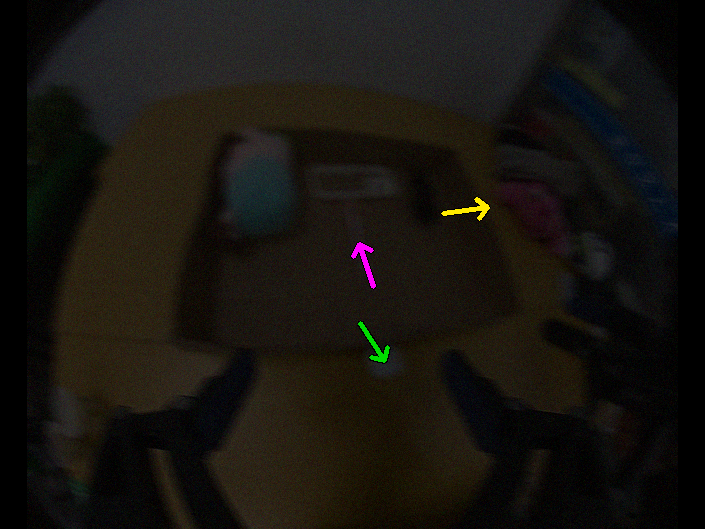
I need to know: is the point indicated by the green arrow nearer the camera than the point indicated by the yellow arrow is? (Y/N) Y
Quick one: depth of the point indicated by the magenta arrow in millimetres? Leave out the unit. 362
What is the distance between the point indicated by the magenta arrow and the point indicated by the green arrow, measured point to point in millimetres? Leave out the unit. 168
